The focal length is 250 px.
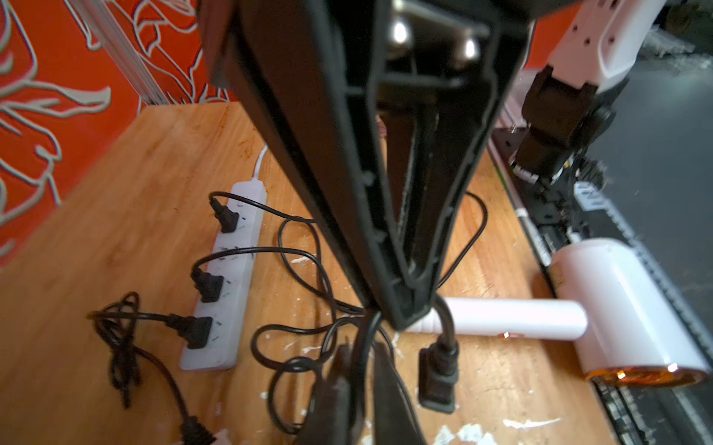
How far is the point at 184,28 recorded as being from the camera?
52.4 centimetres

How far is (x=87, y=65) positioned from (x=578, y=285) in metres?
0.847

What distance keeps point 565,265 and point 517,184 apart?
0.150 metres

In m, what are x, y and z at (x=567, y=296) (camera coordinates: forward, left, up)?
(0.247, -0.204, -0.075)

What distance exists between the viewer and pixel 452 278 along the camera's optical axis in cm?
29.8

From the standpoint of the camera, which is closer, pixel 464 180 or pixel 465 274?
pixel 464 180

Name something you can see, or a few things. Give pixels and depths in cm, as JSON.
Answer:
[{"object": "power strip", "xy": [227, 277], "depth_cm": 28.4}]

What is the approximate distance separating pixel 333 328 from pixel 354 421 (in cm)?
19.9

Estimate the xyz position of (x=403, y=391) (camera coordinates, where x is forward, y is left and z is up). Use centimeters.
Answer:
(23.5, -4.0, -15.6)

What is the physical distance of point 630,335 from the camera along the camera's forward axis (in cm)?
20.2

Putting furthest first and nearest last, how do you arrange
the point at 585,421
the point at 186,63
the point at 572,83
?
the point at 186,63 → the point at 572,83 → the point at 585,421

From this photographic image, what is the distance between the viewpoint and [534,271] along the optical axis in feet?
0.974

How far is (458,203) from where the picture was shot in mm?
77

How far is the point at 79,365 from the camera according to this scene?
265 mm

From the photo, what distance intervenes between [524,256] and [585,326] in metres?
0.096

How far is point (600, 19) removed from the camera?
0.751ft

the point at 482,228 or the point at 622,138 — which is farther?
the point at 622,138

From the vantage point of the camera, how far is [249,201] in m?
0.345
